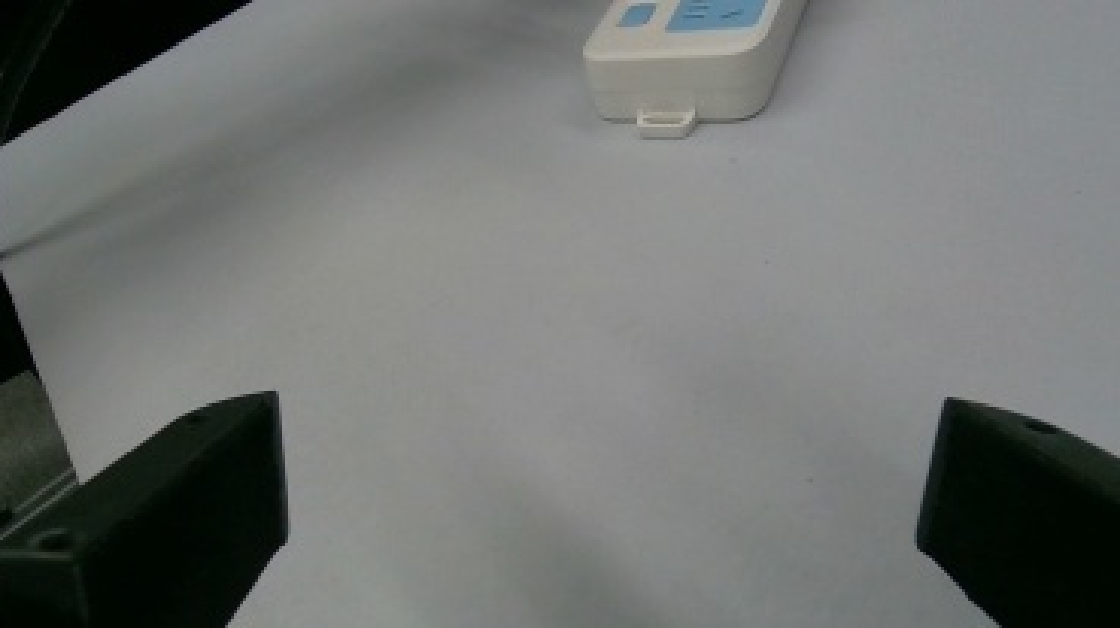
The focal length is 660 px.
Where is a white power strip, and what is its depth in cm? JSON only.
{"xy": [684, 56], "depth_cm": 23.4}
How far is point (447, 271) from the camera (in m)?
0.245
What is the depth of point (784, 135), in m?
0.235
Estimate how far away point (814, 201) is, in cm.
21.1
